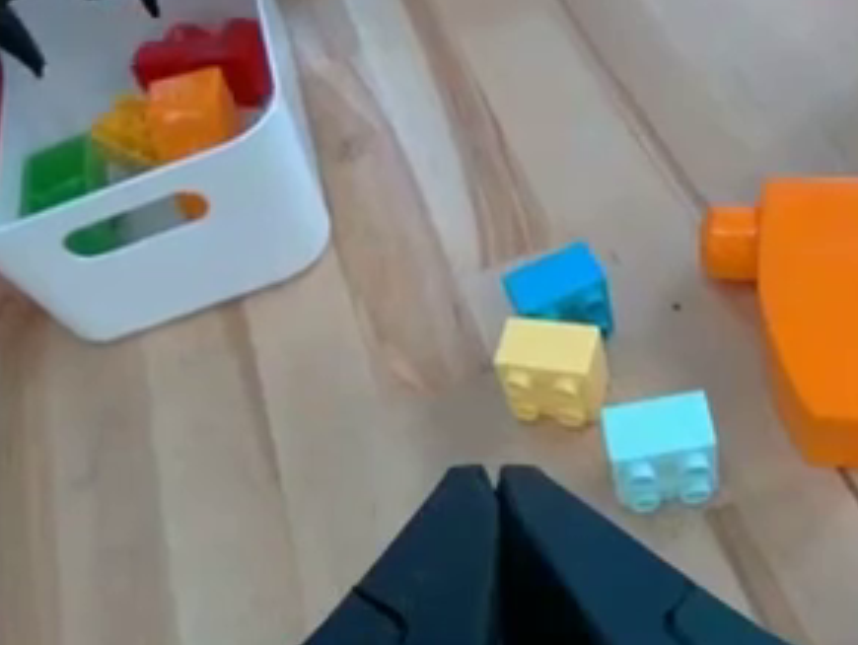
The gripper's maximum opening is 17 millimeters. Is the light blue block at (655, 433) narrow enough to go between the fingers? No.
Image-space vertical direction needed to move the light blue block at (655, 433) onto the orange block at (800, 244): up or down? Up.
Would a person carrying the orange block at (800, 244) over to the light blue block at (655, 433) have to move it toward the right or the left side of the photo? Left.
